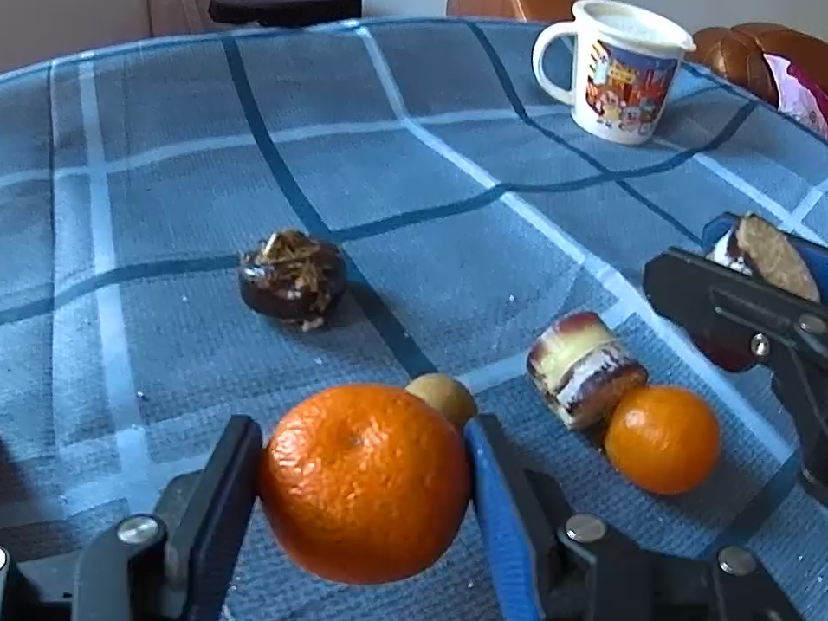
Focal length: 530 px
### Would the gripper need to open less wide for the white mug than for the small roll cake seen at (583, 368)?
No

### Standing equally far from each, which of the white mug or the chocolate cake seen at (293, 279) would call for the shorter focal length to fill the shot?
The white mug

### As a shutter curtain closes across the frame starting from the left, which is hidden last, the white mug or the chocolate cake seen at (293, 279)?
The white mug

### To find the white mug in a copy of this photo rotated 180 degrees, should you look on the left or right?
Left

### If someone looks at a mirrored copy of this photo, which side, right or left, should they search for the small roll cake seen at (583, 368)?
Left

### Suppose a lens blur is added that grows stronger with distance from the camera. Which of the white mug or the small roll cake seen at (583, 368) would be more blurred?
The white mug

